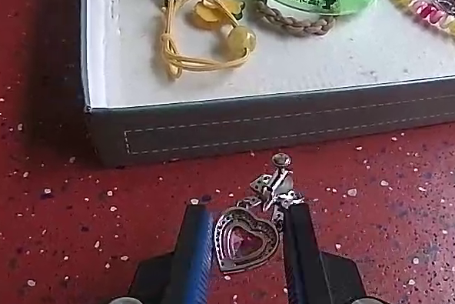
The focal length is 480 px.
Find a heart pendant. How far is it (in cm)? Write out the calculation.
Location: (244, 242)
Endpoints: (218, 267), (293, 183)
Size in the image = √((293 - 218)² + (267 - 183)²) = 113 px
True size ≈ 3.2 cm
Depth = focal length · true size / size in the image = 480 · 3.2 / 113 = 13.6 cm
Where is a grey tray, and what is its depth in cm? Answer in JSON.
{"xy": [321, 118], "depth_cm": 18.4}
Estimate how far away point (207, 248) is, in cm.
10.7
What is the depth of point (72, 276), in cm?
15.3
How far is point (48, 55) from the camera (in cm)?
22.2
